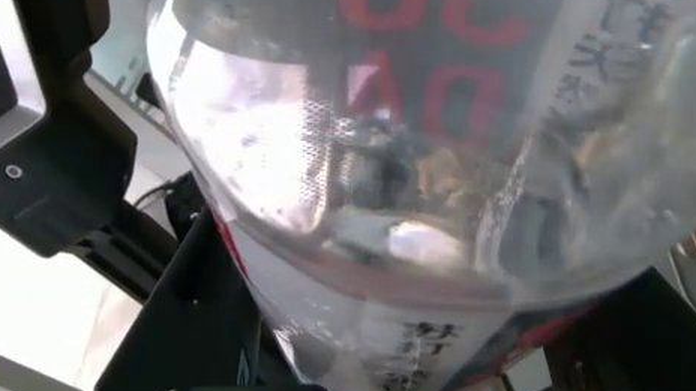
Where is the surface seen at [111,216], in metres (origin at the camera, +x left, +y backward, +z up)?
(0.138, -0.286, -0.012)

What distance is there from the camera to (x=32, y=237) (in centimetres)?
27.4

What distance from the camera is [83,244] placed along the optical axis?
0.955ft

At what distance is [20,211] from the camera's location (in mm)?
264

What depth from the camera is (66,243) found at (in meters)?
0.28

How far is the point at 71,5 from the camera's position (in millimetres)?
225

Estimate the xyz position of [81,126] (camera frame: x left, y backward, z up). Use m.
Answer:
(0.144, -0.261, 0.037)

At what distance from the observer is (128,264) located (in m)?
0.31

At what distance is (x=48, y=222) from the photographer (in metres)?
0.27

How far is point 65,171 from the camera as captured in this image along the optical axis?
0.26 metres
